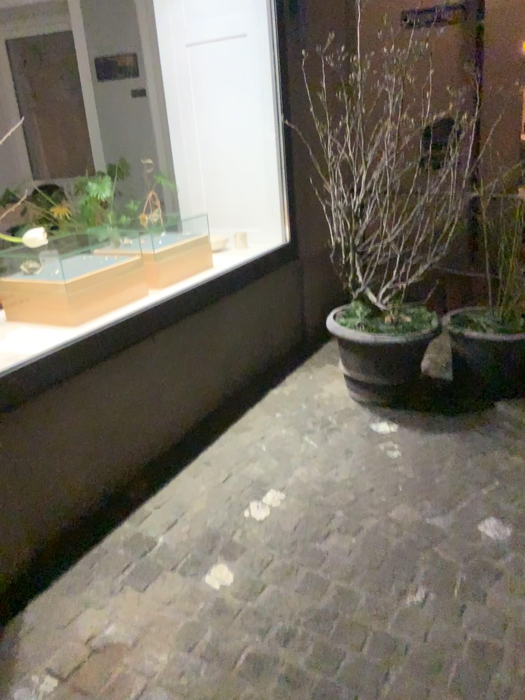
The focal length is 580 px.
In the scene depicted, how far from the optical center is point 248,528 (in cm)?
207

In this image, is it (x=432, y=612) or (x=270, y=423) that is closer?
(x=432, y=612)

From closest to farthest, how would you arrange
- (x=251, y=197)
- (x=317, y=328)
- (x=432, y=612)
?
1. (x=432, y=612)
2. (x=251, y=197)
3. (x=317, y=328)

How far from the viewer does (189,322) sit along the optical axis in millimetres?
2678

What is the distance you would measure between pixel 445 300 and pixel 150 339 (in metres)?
1.94

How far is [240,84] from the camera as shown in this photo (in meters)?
3.41

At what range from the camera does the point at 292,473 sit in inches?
94.2

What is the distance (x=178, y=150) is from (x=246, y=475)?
2.28 m

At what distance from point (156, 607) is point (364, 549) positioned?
2.32ft

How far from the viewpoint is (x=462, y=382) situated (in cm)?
296

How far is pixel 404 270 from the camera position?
3.04 meters

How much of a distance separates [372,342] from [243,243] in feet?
4.22

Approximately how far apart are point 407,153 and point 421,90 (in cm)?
30

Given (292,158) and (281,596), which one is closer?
(281,596)

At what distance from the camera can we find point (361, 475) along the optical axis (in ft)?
7.78

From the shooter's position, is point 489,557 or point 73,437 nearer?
point 489,557

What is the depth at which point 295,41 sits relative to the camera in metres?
3.60

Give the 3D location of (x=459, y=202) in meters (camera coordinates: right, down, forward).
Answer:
(0.95, -0.67, 2.81)

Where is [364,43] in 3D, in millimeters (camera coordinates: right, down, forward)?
(445, -1298, 2537)

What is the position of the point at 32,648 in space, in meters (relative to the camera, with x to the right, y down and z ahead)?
(-0.63, 0.84, 1.60)

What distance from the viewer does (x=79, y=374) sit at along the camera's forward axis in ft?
6.86

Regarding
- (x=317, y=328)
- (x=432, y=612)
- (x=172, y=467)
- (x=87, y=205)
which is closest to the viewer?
(x=432, y=612)

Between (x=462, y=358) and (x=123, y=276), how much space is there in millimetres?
1696
